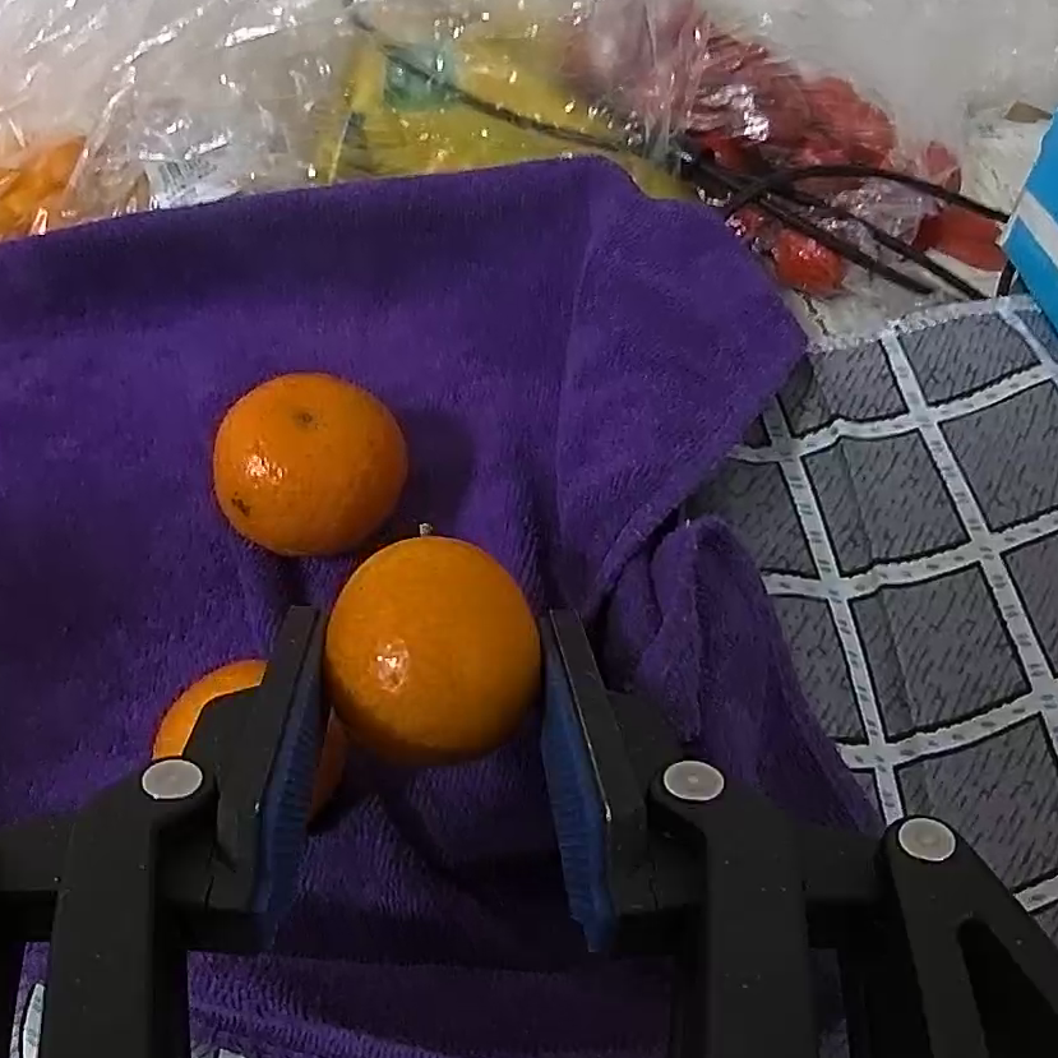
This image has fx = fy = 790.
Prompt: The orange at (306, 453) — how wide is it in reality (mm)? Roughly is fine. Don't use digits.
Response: Forty-one millimetres.

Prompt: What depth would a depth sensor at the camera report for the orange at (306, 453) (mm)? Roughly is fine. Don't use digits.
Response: One hundred fifty-nine millimetres.

